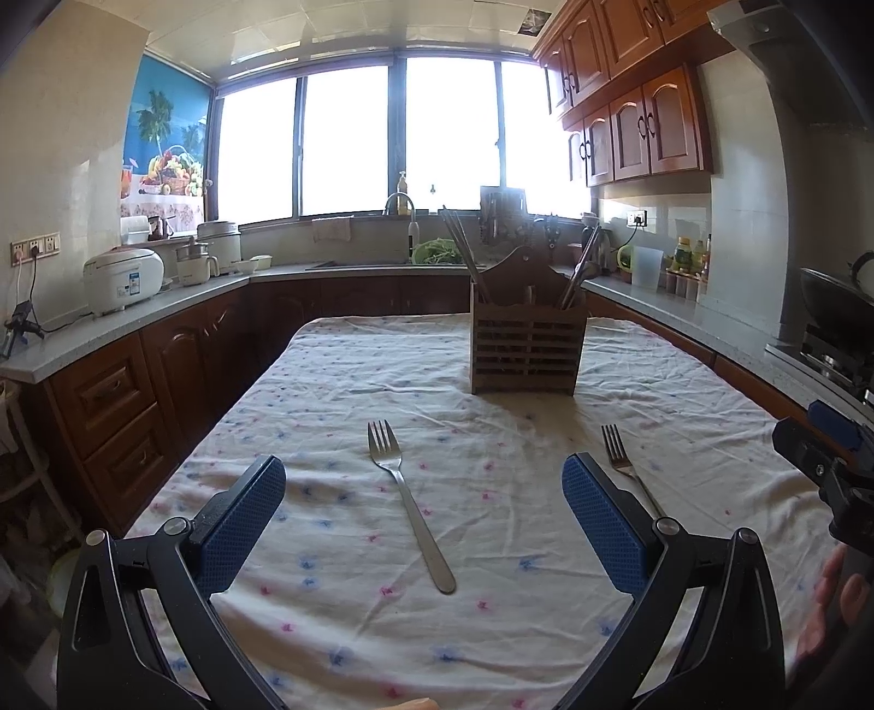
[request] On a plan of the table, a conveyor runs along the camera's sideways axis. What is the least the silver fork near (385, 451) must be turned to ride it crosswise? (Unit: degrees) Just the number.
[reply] 24
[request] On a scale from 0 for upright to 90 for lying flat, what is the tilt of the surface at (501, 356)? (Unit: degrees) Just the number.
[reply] 2
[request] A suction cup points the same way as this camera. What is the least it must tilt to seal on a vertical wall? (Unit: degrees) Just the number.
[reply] 21
